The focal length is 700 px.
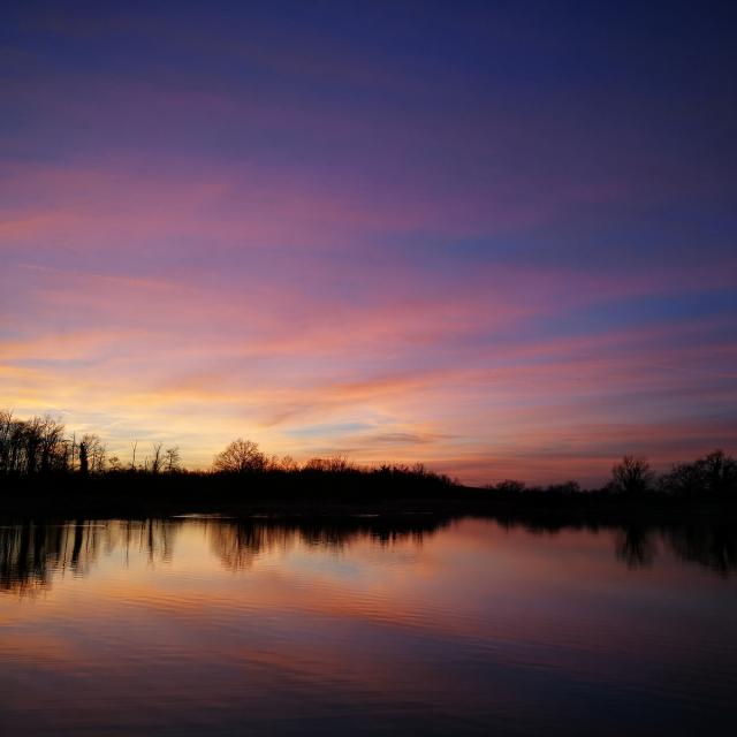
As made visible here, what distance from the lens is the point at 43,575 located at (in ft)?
82.5

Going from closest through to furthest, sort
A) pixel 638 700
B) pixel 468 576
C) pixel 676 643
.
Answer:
pixel 638 700
pixel 676 643
pixel 468 576

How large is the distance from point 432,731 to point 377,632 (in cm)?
722

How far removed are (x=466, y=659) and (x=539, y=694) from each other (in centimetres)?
268

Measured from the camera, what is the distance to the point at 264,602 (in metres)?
21.4

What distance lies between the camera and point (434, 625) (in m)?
18.7

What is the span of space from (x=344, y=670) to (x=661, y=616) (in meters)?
11.6

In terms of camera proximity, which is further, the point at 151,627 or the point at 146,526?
the point at 146,526

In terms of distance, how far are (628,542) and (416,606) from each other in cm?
3035

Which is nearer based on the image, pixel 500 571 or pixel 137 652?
pixel 137 652

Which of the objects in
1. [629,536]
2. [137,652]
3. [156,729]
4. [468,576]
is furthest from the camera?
[629,536]

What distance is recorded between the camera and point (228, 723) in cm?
1059

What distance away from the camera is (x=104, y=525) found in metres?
55.0

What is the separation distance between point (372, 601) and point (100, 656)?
10.0 meters

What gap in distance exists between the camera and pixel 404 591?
24.7 meters

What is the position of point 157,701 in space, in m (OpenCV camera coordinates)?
(-3.49, 5.50, 11.47)

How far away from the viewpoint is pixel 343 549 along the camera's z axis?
1515 inches

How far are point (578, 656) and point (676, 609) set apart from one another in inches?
322

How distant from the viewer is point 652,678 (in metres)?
13.9

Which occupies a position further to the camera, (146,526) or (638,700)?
(146,526)

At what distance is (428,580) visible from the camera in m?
27.4

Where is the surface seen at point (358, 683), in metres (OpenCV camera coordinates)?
(-0.18, 5.91, 13.05)

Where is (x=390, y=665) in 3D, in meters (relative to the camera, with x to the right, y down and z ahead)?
(0.46, 6.13, 14.38)
